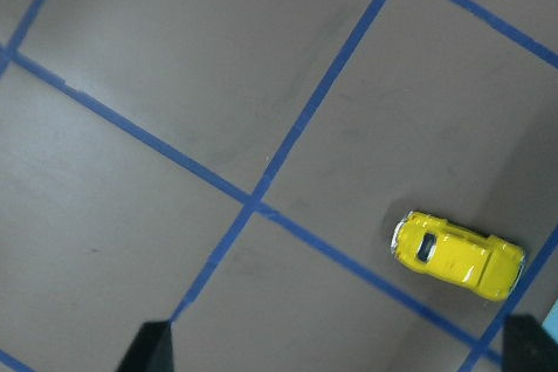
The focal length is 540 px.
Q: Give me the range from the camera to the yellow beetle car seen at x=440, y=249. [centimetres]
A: 43.9
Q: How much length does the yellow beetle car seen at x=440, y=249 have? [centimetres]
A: 11.0
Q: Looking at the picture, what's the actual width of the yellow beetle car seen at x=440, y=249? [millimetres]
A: 46
